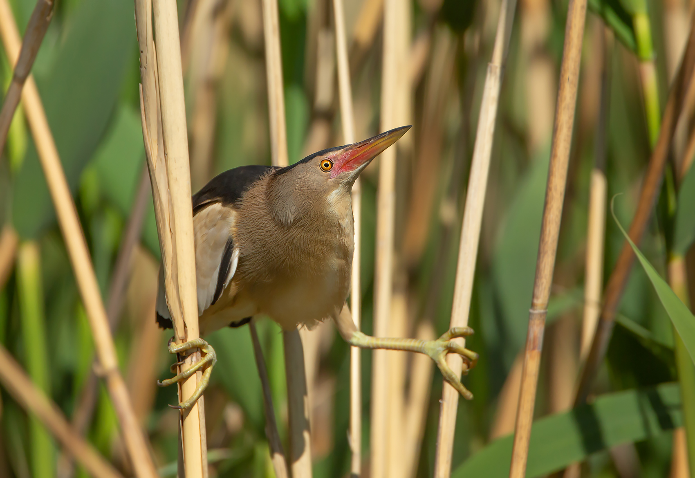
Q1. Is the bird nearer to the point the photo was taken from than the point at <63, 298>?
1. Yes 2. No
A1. 1

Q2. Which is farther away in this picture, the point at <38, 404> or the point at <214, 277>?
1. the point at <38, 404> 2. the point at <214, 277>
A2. 1

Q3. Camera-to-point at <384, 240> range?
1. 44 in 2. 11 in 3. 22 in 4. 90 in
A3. 3

